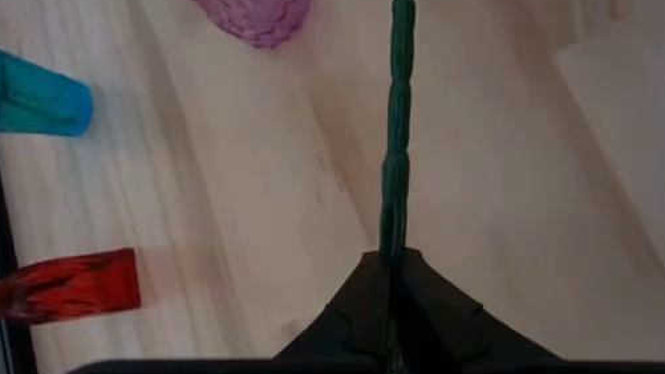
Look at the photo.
* **the point at x=256, y=39 depth from viewpoint:** 30.4 cm
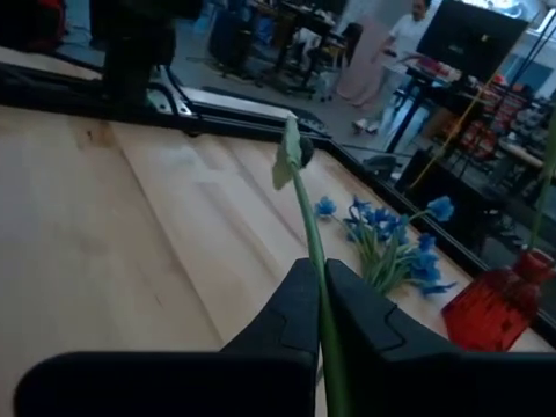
* **the point at x=117, y=309 depth from viewpoint:** 24.6 cm
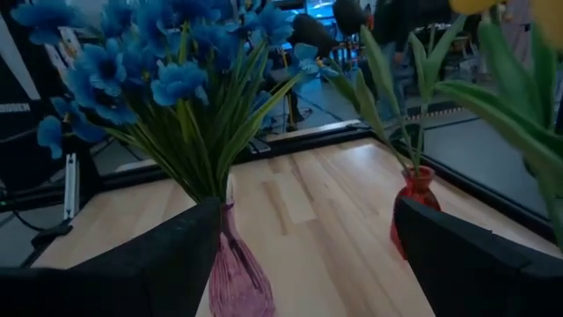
* **the point at x=469, y=269 depth from viewpoint:** 6.9 cm
